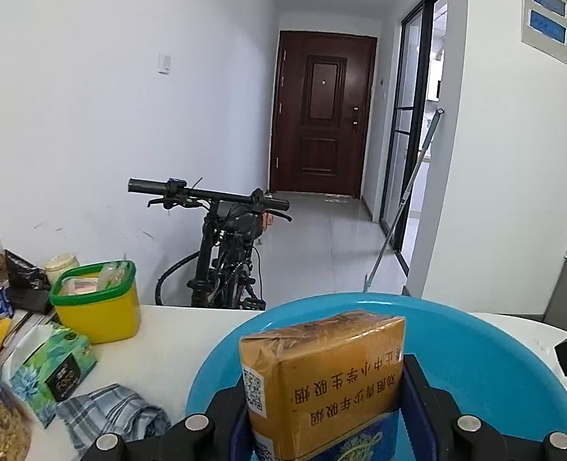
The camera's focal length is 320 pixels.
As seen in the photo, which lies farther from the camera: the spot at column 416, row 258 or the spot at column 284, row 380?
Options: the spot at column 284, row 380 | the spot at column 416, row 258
the spot at column 416, row 258
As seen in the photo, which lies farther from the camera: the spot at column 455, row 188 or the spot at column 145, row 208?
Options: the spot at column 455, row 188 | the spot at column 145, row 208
the spot at column 455, row 188
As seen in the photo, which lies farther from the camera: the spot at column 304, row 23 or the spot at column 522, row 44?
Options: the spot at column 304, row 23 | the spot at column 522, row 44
the spot at column 304, row 23
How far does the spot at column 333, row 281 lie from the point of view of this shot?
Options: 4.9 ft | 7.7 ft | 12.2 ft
7.7 ft
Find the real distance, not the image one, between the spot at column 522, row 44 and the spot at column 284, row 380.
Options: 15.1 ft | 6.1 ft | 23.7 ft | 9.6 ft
6.1 ft
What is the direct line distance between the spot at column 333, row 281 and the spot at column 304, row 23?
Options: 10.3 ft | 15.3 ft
10.3 ft
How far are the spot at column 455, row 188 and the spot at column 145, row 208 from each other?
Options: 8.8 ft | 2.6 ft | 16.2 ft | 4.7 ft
4.7 ft
